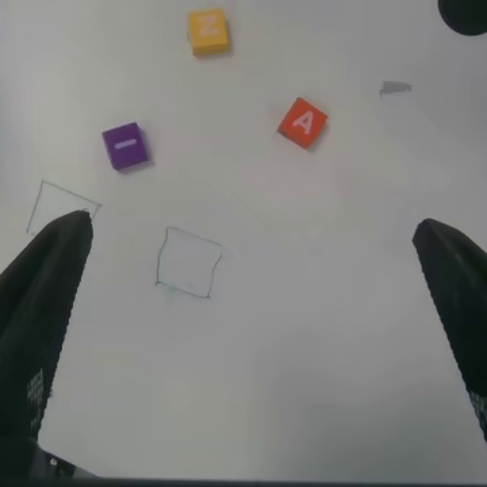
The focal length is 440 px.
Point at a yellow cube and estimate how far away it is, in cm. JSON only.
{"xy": [209, 25], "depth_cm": 35.8}
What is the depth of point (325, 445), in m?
0.372
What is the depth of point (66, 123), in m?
0.367
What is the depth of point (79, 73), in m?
0.368
